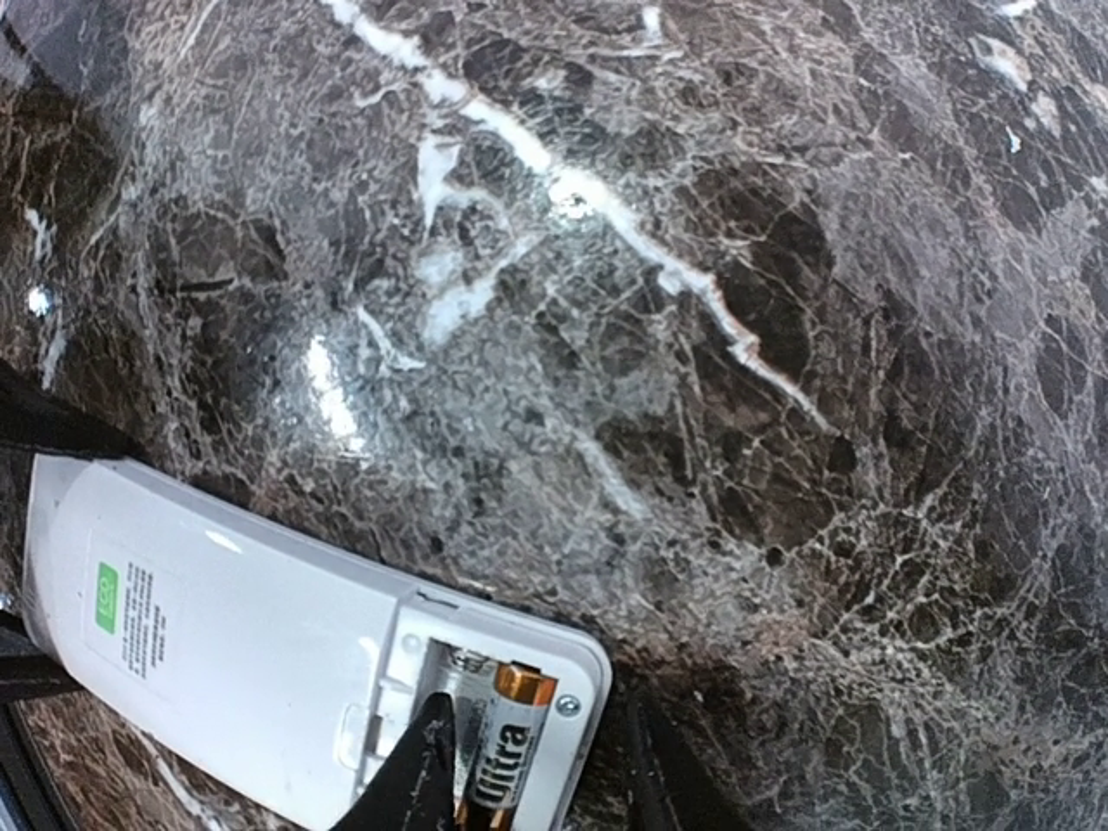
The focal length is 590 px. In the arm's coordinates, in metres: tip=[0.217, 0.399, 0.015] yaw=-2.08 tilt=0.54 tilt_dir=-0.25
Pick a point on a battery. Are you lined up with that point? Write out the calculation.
Battery: at (513, 719)
Where the gripper would land: (540, 717)
Offset right in the image ≈ -0.003 m
Offset up in the image ≈ 0.003 m
Image right, in the arm's axes = (cos(yaw), sin(yaw)) = (cos(-2.08), sin(-2.08)) = (-0.487, -0.873)
Image up, in the arm's axes = (-sin(yaw), cos(yaw)) = (0.873, -0.487)
Move = offset right × image right + offset up × image up = -0.003 × (-0.487, -0.873) + 0.003 × (0.873, -0.487) = (0.004, 0.001) m
Target = tip + move = (0.217, 0.399) + (0.004, 0.001) = (0.221, 0.400) m
Length of the move = √(0.004² + 0.001²) = 0.004 m
Lined up (within 0.02 m)? 0.004 < 0.02, so yes
